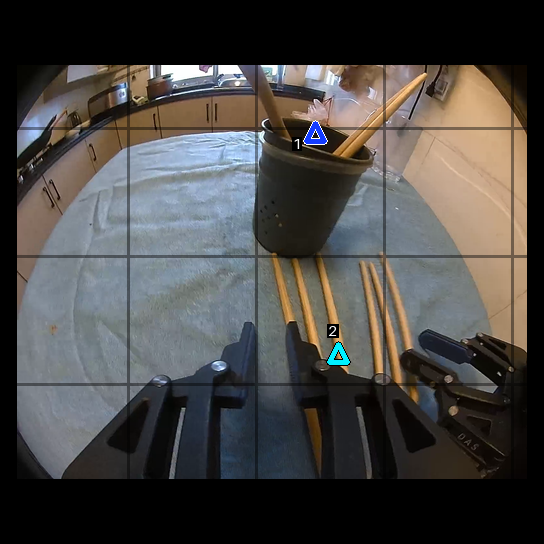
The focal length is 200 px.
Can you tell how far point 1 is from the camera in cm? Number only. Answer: 12.9
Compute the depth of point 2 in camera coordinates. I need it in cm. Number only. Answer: 12.5
